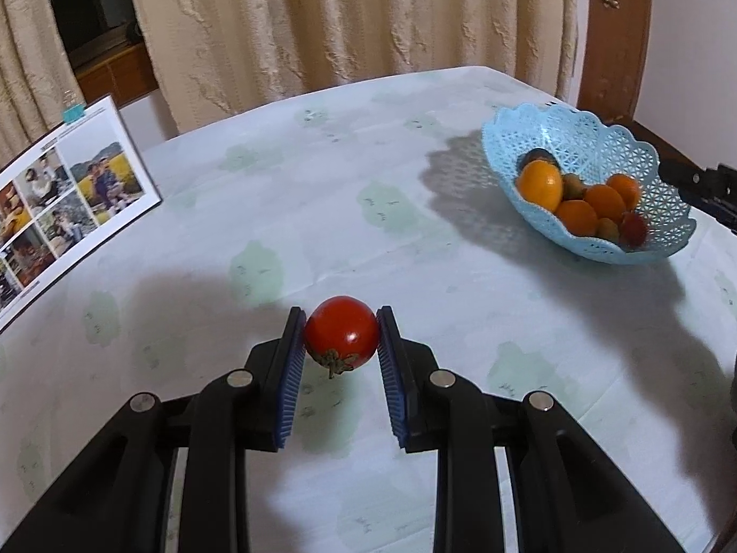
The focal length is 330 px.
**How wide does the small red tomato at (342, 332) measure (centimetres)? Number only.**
2.7

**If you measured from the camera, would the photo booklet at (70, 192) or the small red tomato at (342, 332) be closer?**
small red tomato

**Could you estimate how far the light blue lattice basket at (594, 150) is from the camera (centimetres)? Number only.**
27.1

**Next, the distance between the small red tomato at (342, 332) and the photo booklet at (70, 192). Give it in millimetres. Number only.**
345

